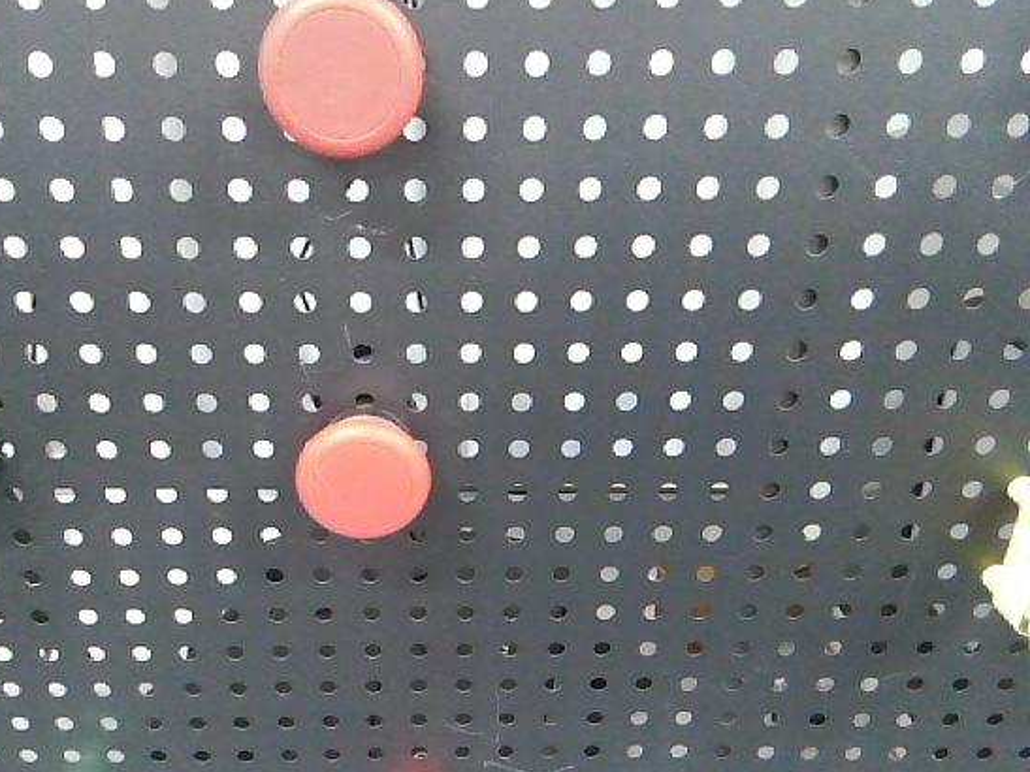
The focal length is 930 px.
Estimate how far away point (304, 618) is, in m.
0.31
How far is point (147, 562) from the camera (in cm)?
30.3
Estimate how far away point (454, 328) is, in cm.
26.9
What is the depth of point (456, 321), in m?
0.27
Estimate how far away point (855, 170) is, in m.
0.25
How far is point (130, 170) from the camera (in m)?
0.25
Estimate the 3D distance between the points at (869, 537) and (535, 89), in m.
0.18
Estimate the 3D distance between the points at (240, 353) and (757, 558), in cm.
17.9
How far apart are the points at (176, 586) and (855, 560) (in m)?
0.23
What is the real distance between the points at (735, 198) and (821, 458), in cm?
8.9
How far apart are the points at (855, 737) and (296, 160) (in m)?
0.28
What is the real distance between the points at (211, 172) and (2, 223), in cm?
6.1
